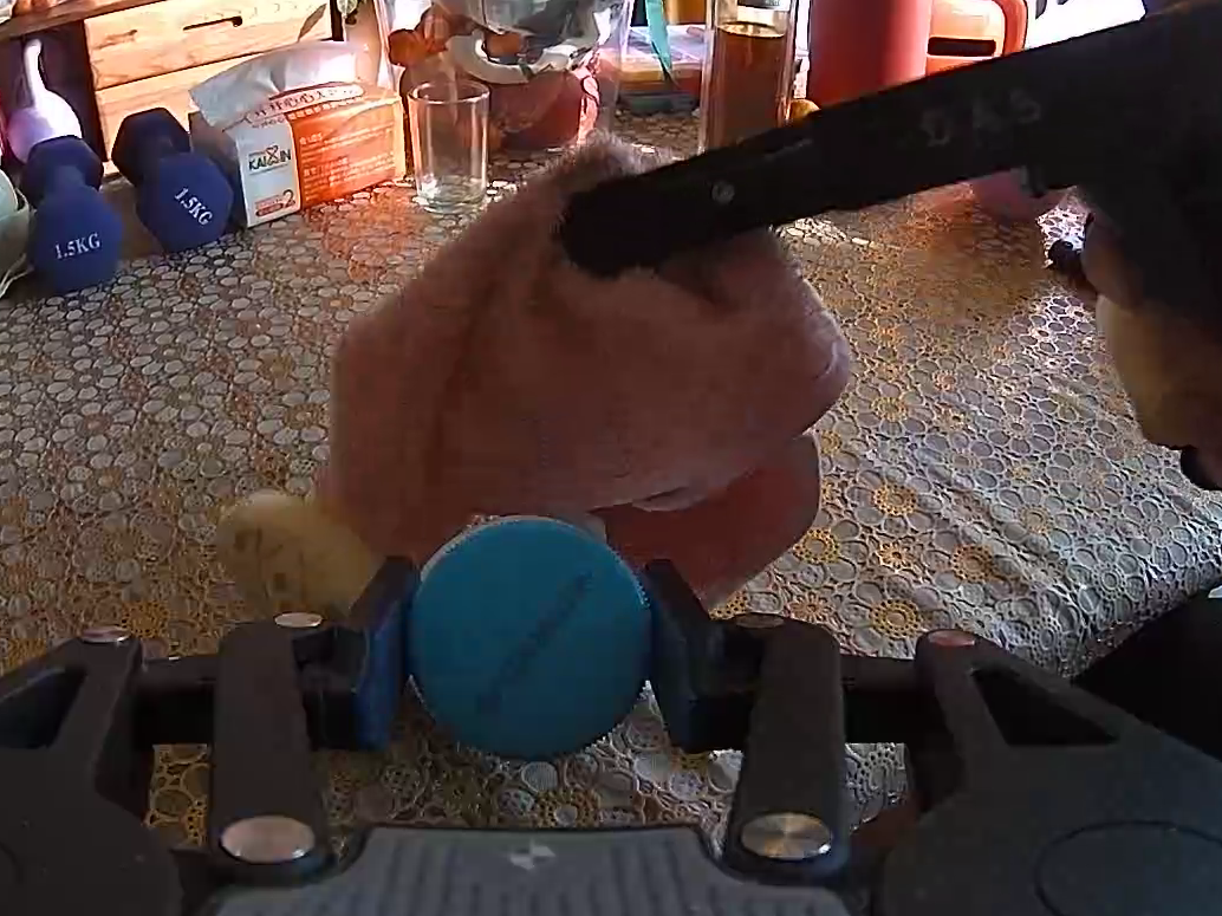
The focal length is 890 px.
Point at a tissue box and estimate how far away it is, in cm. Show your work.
Position in the image: (311, 147)
Opposite edges: (289, 91), (314, 205)
Span in pixels = sqrt((314 - 289)^2 + (205 - 91)^2) = 117 px
Physical span: about 7.8 cm
Depth = focal length * physical span / span in pixels = 890 * 7.8 / 117 = 59.3 cm
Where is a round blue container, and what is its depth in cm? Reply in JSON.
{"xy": [527, 627], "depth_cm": 12.1}
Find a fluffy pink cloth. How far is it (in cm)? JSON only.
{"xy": [626, 355], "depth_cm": 18.4}
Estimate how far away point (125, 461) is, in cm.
36.5
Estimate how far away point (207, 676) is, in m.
0.09
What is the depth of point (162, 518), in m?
0.34
